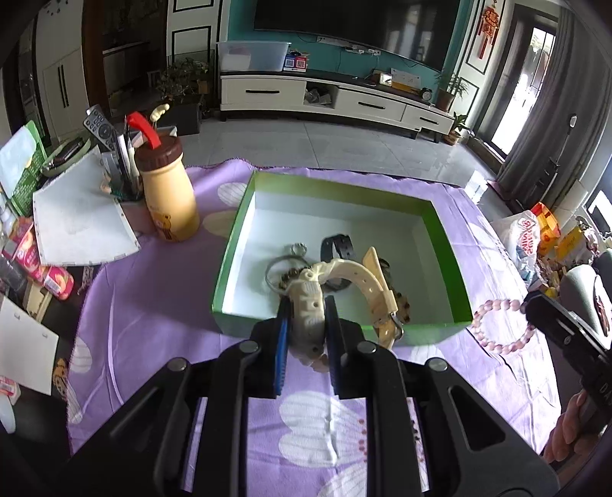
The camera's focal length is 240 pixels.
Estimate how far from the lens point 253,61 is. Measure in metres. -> Estimated at 1.228 m.
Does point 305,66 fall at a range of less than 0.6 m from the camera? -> No
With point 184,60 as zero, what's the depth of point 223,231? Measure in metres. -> Looks like -0.857 m.
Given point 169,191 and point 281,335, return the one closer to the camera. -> The nearer one is point 281,335.
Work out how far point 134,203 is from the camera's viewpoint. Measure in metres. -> Estimated at 0.257 m.
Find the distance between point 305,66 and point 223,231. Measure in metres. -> Roughly 1.654 m in a straight line.
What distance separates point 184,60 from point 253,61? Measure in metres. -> Around 0.569 m.
